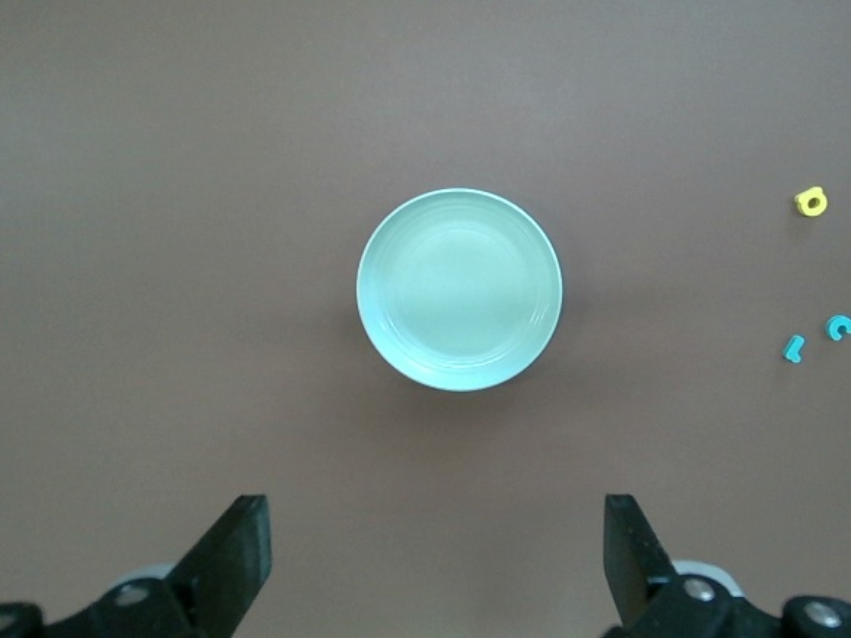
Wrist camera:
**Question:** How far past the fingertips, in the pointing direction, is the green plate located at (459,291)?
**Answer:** 40.8 cm

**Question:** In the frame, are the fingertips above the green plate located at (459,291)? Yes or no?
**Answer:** no

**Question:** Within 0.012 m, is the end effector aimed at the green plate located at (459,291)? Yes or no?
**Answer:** no

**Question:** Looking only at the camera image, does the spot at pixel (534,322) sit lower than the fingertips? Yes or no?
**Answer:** no

